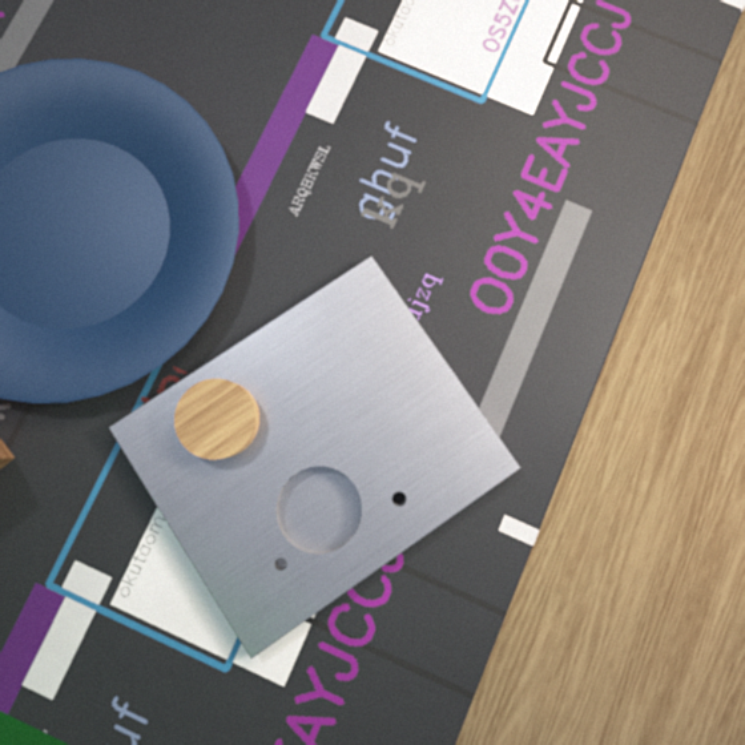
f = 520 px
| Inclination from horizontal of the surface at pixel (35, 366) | 13 degrees |
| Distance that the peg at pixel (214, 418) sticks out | 1.2 cm |
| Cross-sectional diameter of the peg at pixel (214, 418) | 4.7 cm |
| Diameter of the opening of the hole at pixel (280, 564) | 0.7 cm |
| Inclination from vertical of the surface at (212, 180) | 77 degrees |
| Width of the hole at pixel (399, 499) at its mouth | 0.9 cm |
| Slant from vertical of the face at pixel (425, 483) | 90 degrees |
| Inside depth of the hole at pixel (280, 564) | 0.8 cm |
